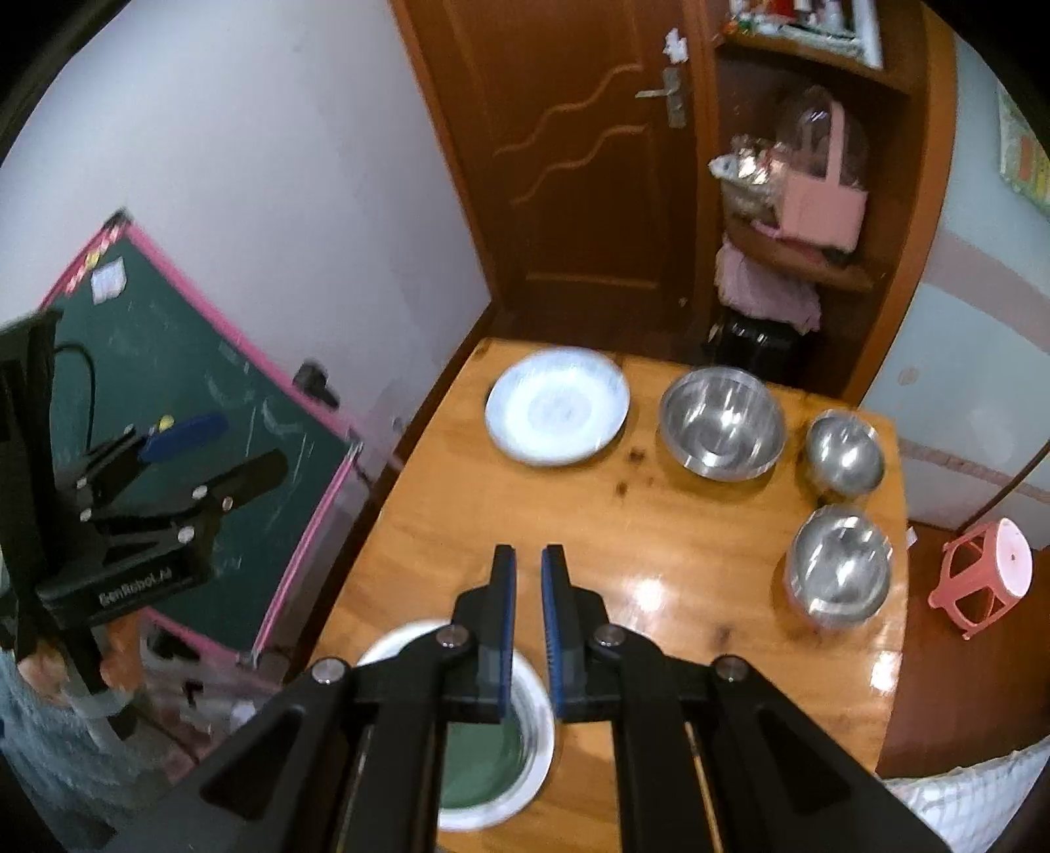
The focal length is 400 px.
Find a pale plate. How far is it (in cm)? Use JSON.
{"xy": [556, 407], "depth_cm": 52.0}
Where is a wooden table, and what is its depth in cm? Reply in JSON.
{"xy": [657, 525], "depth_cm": 41.3}
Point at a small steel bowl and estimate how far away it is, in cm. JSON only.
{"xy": [845, 455], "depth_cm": 36.0}
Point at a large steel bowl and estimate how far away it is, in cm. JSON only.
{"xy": [722, 420], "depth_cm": 44.8}
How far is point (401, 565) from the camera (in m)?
0.450
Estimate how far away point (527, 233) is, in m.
1.362
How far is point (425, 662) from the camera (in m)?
0.069
